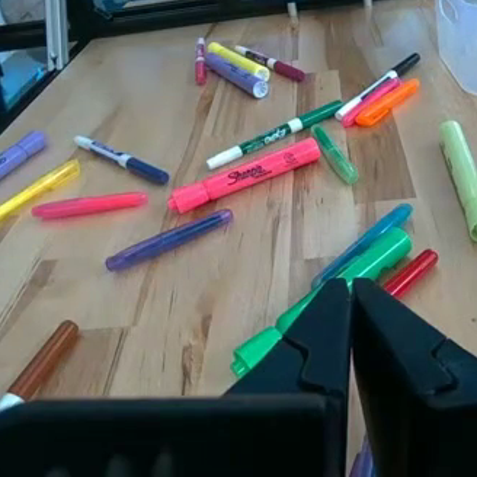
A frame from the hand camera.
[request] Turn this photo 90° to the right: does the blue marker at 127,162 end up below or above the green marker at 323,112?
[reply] Above.
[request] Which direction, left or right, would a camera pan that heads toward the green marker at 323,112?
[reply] Right.
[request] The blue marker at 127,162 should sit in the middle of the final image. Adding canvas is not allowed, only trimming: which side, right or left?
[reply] Right.
